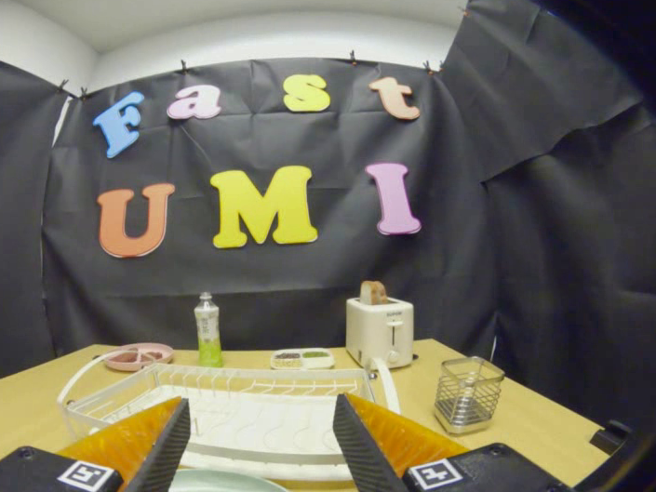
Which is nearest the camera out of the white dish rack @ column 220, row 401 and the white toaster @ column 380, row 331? The white dish rack is closer to the camera.
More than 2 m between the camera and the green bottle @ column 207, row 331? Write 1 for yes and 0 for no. 0
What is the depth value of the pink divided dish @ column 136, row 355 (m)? I'd say 0.654 m.
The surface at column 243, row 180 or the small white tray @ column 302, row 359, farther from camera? I'd go with the surface at column 243, row 180.
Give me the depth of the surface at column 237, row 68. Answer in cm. It's roughly 109.4 cm from the lens.
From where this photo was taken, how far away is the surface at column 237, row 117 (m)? Looks like 1.052 m.
